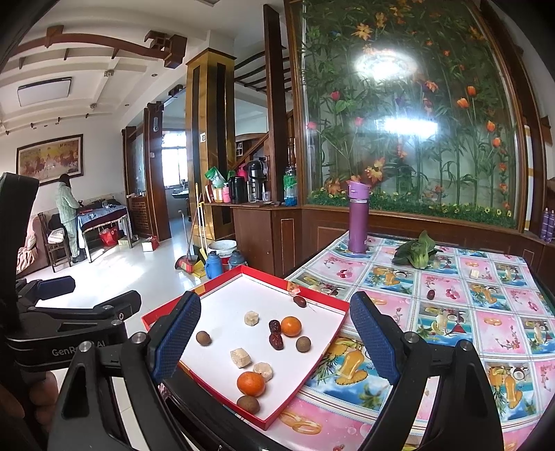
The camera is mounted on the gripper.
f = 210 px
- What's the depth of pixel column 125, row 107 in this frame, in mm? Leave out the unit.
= 3046
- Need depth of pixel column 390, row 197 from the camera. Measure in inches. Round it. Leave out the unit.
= 53
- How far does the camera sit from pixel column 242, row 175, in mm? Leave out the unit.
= 2012
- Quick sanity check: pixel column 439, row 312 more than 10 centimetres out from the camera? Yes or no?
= Yes.
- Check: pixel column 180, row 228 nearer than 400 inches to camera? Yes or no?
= Yes.
